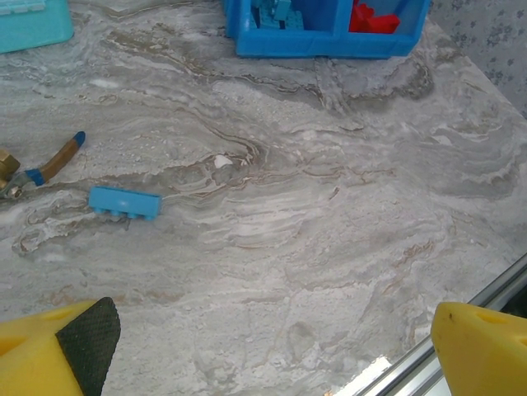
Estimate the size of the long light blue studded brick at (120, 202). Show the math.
True size ≈ 6.7 cm
Edge pixels: (89, 198), (160, 208)
Apparent size = sqrt((160 - 89)^2 + (208 - 198)^2) = 72 px
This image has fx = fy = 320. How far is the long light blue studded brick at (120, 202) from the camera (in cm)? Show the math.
Distance from the camera = focal length * true size / apparent size = 320 * 6.7 / 72 = 29.8 cm
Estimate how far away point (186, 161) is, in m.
0.38
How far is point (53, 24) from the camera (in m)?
0.39
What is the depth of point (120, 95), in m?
0.40
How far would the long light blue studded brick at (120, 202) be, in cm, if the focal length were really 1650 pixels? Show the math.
Distance from the camera = focal length * true size / apparent size = 1650 * 6.7 / 72 = 153.5 cm
